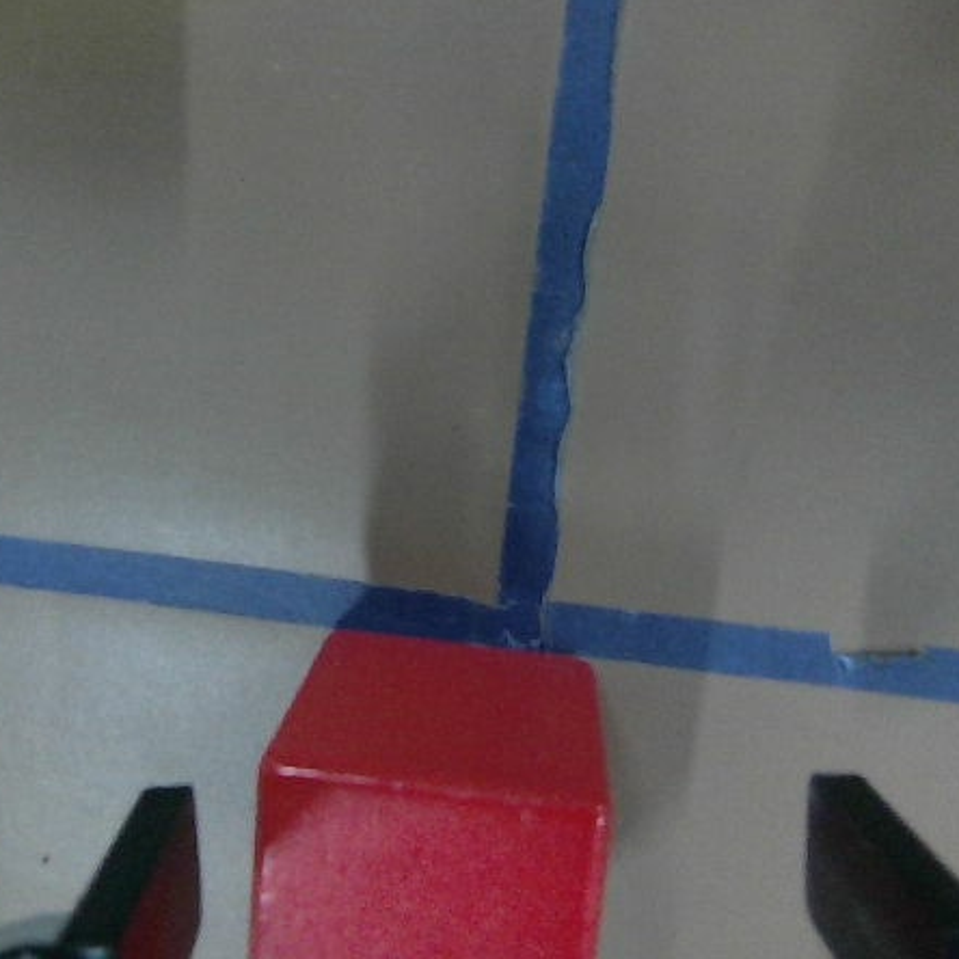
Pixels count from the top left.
Hand cam up/down from the gripper axis for the red block:
up
the red block left-right offset from the gripper axis:
left: 10 mm
